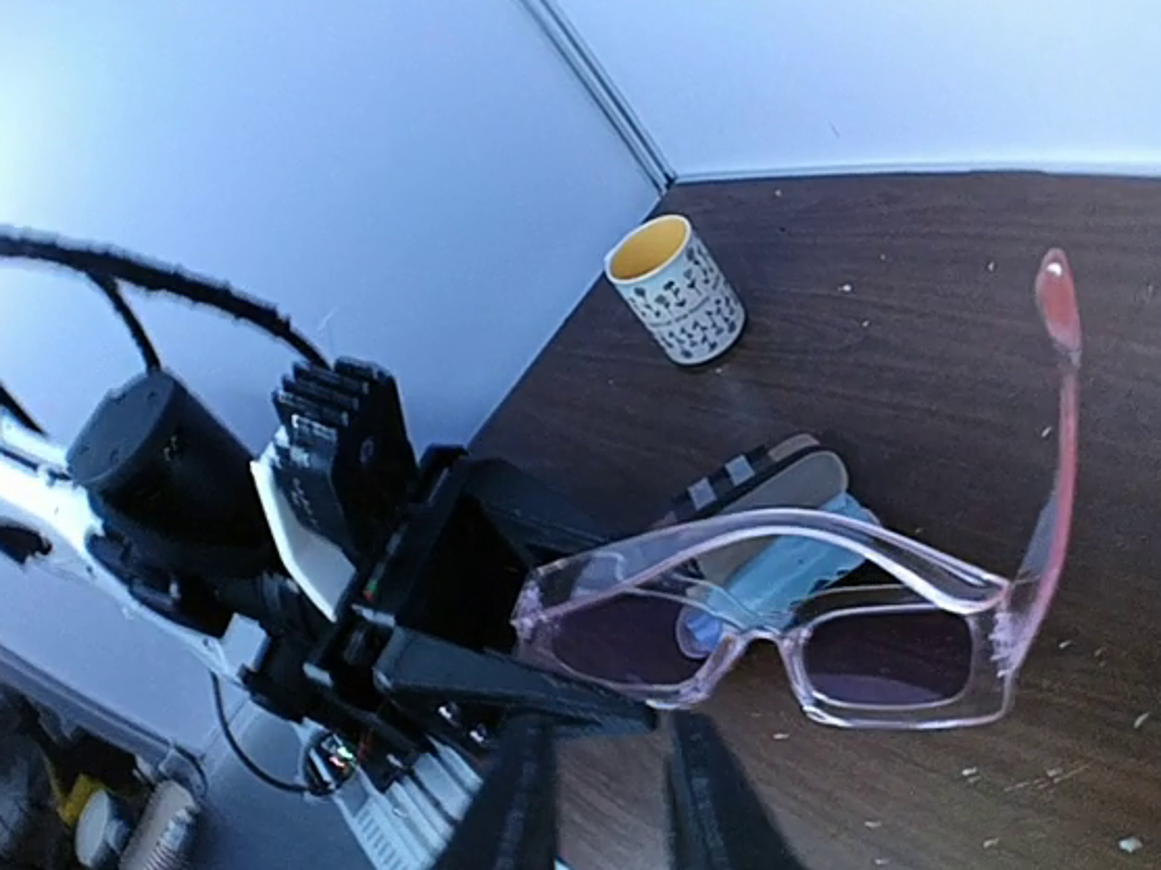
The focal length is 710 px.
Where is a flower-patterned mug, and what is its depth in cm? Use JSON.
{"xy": [670, 295], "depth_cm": 61.4}
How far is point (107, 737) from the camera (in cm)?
60.4
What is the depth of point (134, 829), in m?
0.605
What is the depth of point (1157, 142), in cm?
47.6
